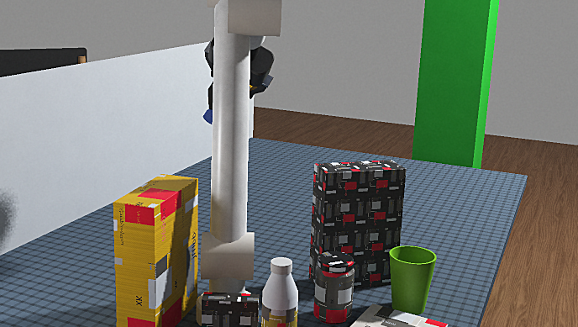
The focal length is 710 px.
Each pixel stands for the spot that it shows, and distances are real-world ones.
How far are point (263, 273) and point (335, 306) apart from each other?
225 mm

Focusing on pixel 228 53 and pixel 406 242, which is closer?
pixel 228 53

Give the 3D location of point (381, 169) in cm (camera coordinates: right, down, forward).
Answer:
(15.9, 1.0, 121.6)

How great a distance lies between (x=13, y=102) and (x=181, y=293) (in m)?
0.509

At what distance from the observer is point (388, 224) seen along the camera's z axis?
1247 millimetres

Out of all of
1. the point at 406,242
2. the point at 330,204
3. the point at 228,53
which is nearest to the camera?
the point at 228,53

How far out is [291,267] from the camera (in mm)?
982

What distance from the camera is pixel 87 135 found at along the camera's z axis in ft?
5.025

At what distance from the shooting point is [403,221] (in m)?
1.605

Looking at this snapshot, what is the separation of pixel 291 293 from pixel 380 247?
31.8 centimetres

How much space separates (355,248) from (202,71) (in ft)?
2.935

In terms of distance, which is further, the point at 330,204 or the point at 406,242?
the point at 406,242

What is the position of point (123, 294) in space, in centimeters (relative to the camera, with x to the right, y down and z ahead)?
(-24.2, 19.1, 103.8)

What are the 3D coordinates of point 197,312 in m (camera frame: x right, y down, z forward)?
(-0.144, 0.232, 1.112)

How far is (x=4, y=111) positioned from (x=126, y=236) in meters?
0.453

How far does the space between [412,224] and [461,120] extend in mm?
979

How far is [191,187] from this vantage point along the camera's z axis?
3.622 ft

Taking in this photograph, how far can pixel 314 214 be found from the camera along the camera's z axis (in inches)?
49.08

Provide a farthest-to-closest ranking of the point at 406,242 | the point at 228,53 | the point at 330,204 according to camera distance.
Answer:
the point at 406,242 → the point at 330,204 → the point at 228,53

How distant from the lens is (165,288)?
41.57 inches

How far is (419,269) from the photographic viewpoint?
1140 mm

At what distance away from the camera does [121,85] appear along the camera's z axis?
5.310 feet
